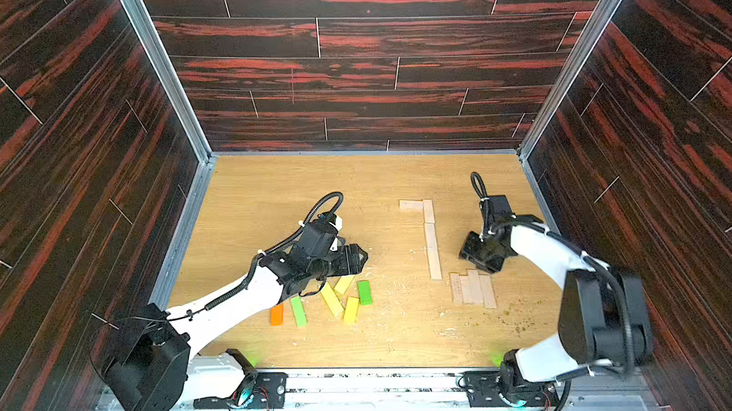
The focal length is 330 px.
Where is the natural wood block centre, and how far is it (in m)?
(432, 244), 0.981 m
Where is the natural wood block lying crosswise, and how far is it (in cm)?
(412, 205), 106.7 cm
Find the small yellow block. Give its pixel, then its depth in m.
(350, 313), 0.851 m
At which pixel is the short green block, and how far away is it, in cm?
(364, 286), 90.0 cm
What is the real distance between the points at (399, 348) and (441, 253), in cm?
28.8
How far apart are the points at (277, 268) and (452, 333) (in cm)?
50.4
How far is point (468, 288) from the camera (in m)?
0.892
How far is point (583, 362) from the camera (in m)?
0.458
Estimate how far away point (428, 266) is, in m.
0.935
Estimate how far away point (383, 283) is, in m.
0.910
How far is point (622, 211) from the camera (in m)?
0.803
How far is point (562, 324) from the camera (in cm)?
49.6
